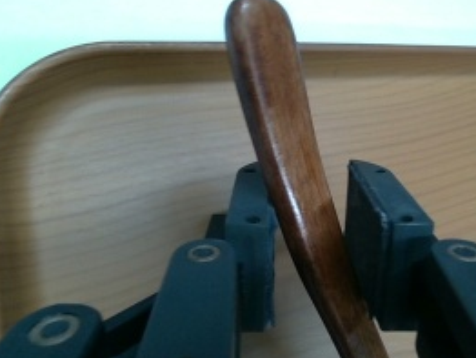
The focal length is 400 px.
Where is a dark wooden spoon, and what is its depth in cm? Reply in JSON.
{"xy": [262, 48], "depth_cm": 7.1}
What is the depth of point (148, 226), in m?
0.104
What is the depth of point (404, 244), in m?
0.075
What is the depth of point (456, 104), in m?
0.162
